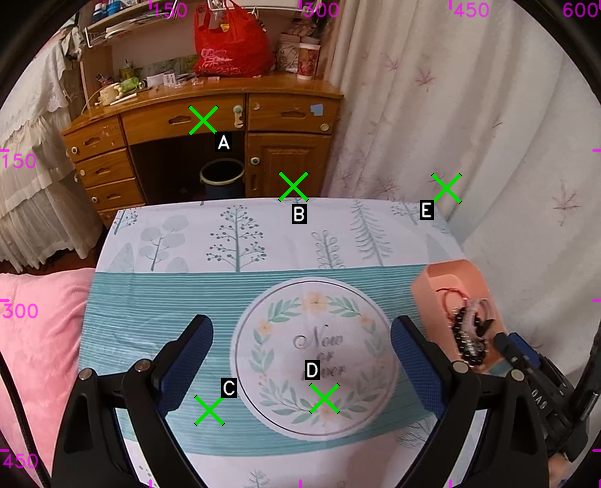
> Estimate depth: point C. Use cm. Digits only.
19.3
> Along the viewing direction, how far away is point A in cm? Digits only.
67.8
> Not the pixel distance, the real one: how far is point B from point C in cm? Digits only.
94.5
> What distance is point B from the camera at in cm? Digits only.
101.0
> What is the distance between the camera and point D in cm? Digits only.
21.9
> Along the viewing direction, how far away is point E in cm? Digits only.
43.5
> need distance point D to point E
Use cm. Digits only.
48.7
